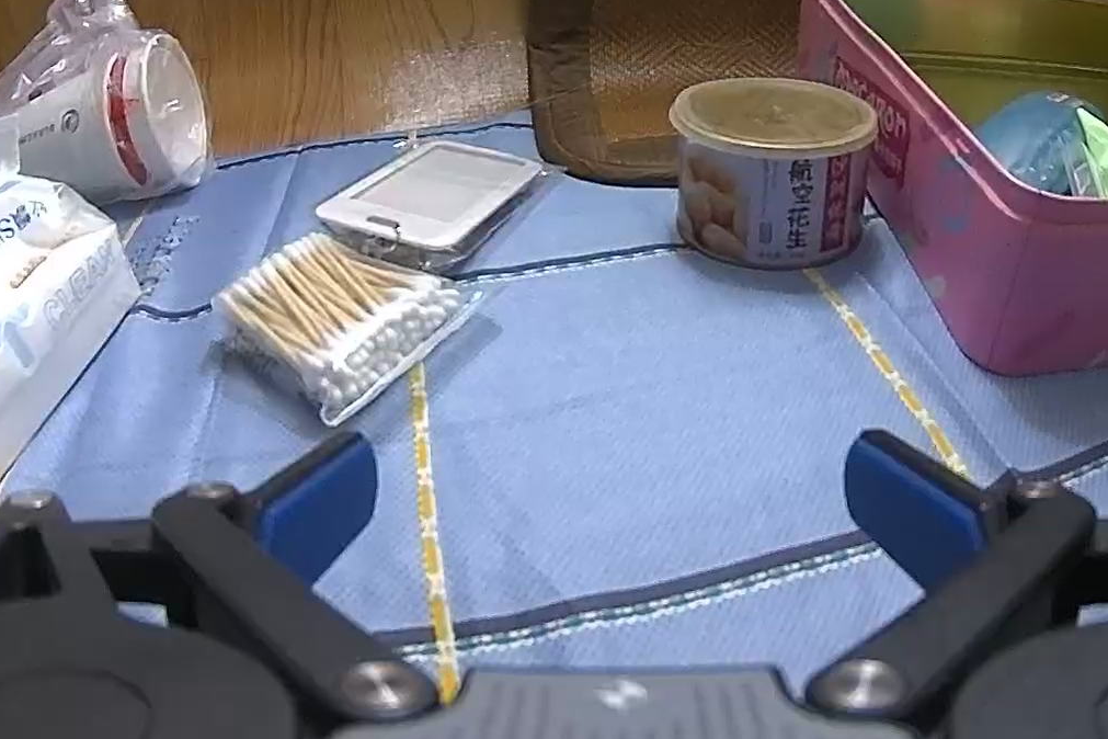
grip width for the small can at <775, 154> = 7.5 centimetres
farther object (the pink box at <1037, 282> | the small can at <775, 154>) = the small can
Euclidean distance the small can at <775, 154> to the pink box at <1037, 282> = 10.8 centimetres
